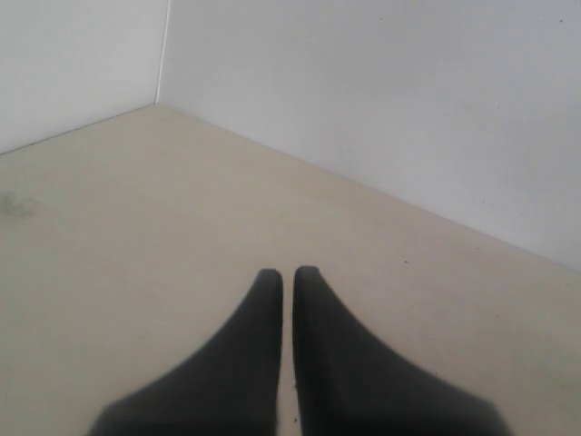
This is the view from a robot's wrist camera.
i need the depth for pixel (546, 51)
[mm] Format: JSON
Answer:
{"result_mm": 535}
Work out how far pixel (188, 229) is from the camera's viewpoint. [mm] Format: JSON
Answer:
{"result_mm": 465}
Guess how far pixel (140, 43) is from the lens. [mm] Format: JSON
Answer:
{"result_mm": 655}
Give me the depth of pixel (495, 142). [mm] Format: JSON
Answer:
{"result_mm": 593}
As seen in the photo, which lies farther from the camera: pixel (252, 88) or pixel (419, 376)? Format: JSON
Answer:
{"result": "pixel (252, 88)"}
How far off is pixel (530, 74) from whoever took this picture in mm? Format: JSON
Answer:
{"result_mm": 550}
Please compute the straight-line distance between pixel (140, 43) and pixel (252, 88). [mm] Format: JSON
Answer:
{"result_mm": 174}
